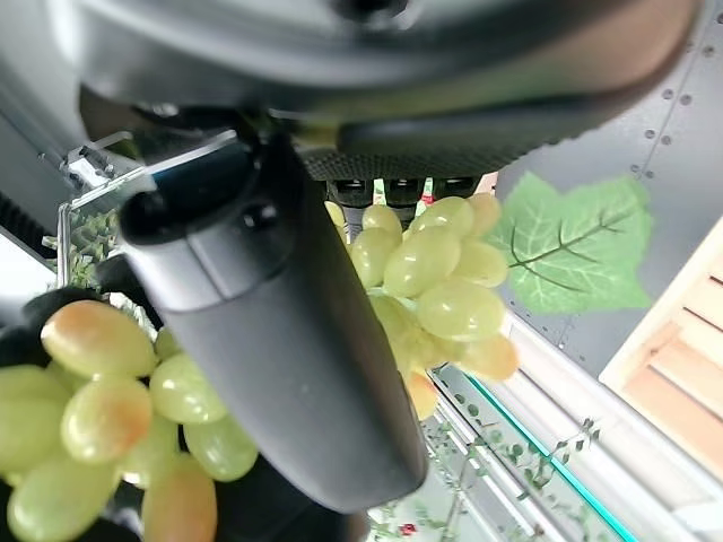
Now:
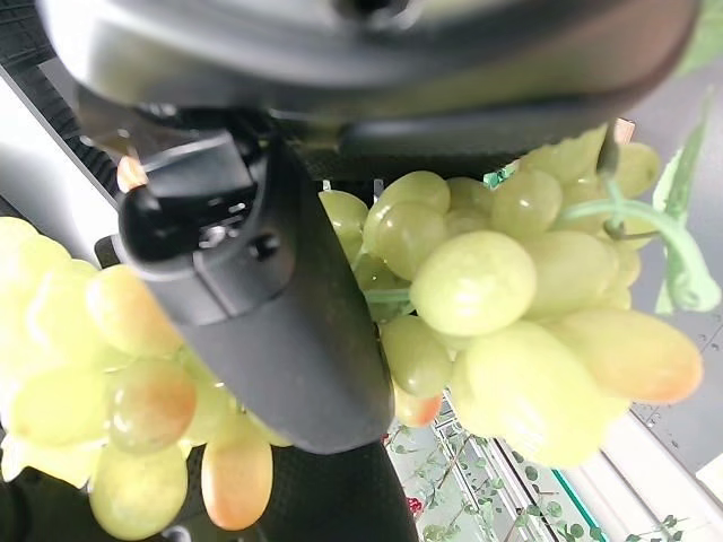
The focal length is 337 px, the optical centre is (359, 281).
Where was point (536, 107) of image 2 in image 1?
on the gripper
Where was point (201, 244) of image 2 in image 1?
moved
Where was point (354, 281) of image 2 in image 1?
moved
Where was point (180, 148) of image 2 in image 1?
moved
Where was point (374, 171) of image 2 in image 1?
on the gripper
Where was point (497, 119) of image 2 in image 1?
on the gripper
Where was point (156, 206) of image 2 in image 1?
on the gripper
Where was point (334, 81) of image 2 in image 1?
on the gripper
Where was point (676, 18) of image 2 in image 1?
on the gripper
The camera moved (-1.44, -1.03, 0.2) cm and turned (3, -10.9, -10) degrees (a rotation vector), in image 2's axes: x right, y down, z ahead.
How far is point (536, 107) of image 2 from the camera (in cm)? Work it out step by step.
Same point in image 1: it moves with the camera, so can't triangulate
Depth ≈ 5.1 cm
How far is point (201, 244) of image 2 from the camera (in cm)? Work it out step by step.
Same point in image 1: it moved, so can't triangulate
Depth ≈ 5.0 cm
